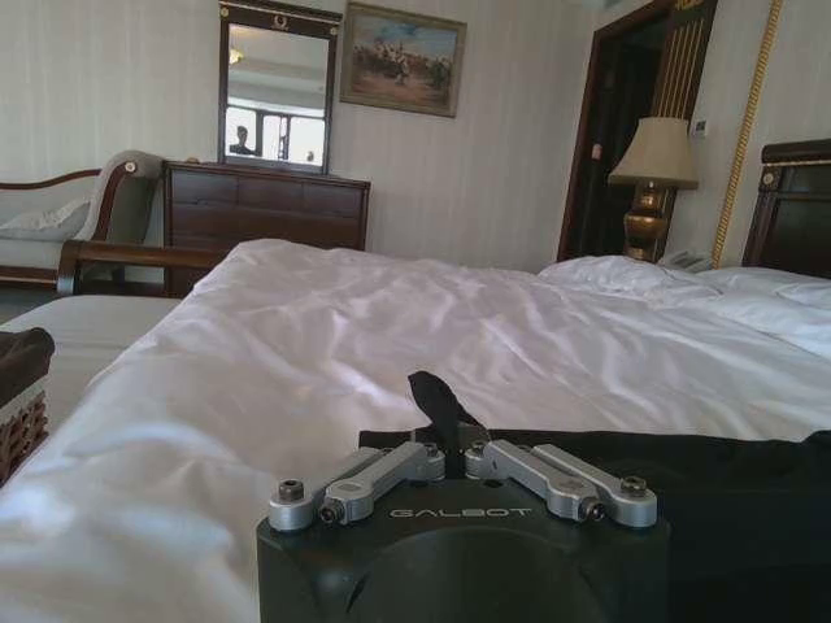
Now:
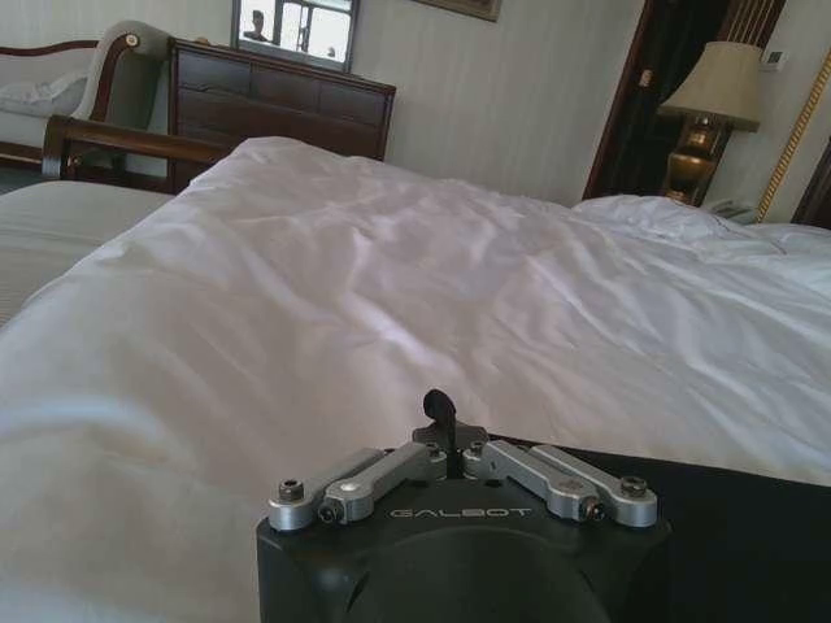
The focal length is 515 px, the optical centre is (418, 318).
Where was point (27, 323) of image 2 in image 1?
[106, 392]
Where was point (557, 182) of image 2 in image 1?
[530, 250]
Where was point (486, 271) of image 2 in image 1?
[444, 334]
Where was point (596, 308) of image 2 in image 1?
[536, 354]
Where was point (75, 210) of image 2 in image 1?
[91, 320]
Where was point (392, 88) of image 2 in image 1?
[367, 183]
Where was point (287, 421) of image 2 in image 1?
[285, 443]
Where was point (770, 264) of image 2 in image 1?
[707, 304]
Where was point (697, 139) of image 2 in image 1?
[647, 201]
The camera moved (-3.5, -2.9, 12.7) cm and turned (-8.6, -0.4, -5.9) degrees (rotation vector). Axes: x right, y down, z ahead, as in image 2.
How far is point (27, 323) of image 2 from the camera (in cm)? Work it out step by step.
Same point in image 1: (106, 392)
Lens distortion: small
With the camera's turn undone = (106, 392) rotated by (8.6, 0.4, 5.9) degrees = (111, 282)
Shift in x = 111 − 27 = 84 px
Pixels from centre = 111 − 418 = -307 px
Depth = (focal length × move right − pixels from centre × move ahead) ÷ shift = (515 × (-3.5) − (-307) × 12.7) ÷ 84 = (-1802.5 − (-3898.9)) ÷ 84 = 2096.4 ÷ 84 = 25.0 cm
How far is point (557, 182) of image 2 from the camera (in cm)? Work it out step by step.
Same point in image 1: (530, 250)
Lens distortion: small
With the camera's turn undone = (530, 250) rotated by (8.6, 0.4, 5.9) degrees = (548, 182)
Shift in x = 548 − 557 = -9 px, too small to triangulate
Estimated depth ≈ 370.0 cm
